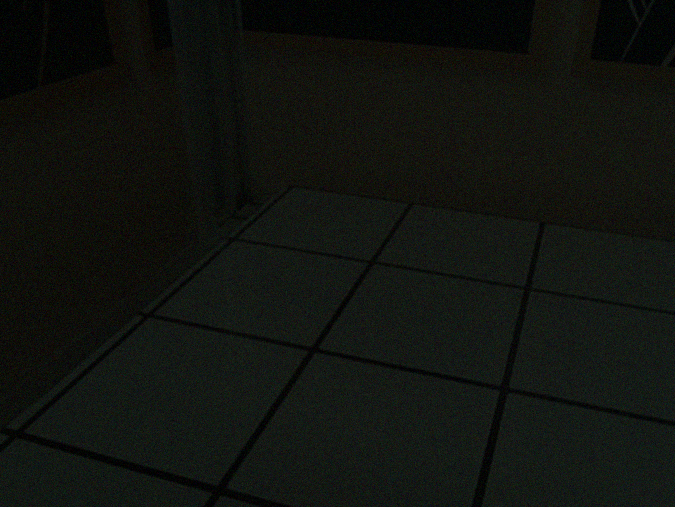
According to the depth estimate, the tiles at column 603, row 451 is 0.272 meters from the camera.
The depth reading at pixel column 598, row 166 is 0.462 meters.
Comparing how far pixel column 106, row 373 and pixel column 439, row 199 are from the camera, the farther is pixel column 439, row 199.
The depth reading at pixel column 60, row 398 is 0.315 meters.
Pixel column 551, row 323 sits 0.362 meters from the camera.
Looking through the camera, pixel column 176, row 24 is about 0.490 meters away.
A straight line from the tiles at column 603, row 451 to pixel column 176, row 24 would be 0.403 meters long.
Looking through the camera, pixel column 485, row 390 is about 0.311 meters away.
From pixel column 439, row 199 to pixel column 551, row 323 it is 0.178 meters.
